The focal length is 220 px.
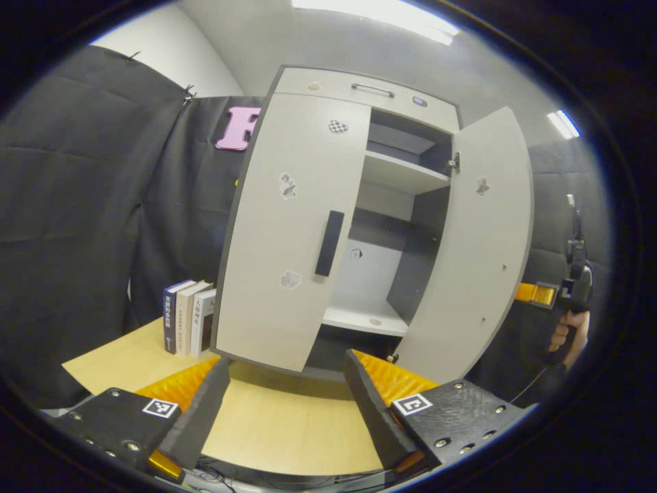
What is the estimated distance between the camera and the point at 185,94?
38.08 inches

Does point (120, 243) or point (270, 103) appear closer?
point (270, 103)

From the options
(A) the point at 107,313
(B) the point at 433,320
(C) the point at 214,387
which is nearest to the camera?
(C) the point at 214,387

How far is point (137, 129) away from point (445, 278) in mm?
1623

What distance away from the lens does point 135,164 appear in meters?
0.791

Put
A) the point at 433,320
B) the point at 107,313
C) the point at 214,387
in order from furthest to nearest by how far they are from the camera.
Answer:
1. the point at 107,313
2. the point at 433,320
3. the point at 214,387

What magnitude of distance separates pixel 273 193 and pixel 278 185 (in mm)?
26

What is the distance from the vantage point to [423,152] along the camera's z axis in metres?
0.757

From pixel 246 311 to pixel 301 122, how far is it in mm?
623

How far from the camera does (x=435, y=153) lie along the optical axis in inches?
26.07

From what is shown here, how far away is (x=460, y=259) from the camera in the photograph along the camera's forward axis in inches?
18.04

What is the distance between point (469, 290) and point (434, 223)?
1.021ft

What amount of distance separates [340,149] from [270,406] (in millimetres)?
893

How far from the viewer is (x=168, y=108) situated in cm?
86.8

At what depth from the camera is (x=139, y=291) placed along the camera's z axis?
96.1 centimetres

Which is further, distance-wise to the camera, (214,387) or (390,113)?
(390,113)

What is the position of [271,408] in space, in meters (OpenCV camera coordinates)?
(-0.144, 0.588, 0.499)

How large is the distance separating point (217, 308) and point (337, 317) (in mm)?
353

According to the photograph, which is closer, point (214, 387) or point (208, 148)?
point (214, 387)

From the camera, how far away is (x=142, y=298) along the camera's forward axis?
973 millimetres

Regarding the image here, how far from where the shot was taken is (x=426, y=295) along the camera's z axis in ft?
1.891

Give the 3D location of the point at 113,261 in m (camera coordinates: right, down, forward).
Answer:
(-1.149, 0.091, 0.752)

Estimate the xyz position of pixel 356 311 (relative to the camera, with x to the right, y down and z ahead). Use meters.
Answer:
(0.099, 0.243, 0.702)
